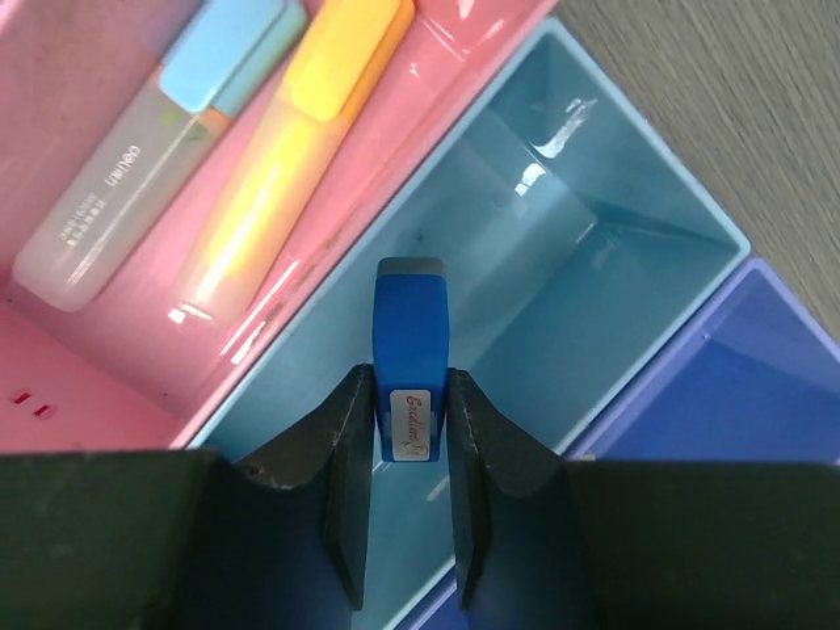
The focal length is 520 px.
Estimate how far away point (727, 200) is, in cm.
19.7
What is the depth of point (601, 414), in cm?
13.2
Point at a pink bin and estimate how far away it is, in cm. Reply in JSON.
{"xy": [79, 355], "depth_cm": 17.0}
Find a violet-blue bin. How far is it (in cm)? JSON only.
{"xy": [747, 381], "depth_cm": 18.5}
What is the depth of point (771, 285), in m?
0.125
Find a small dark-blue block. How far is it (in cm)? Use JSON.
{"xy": [411, 343], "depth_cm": 12.5}
